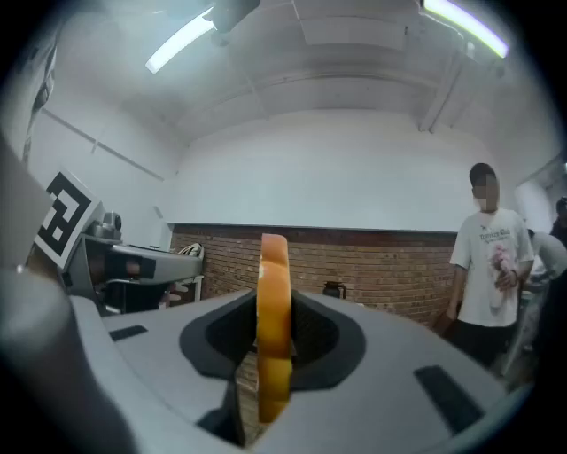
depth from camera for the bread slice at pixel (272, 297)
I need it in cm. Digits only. 9.4
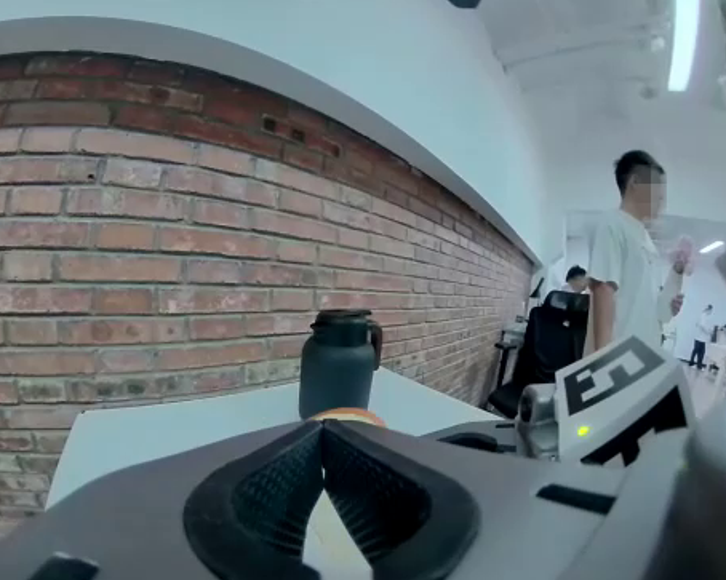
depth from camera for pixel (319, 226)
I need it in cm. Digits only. 58.6
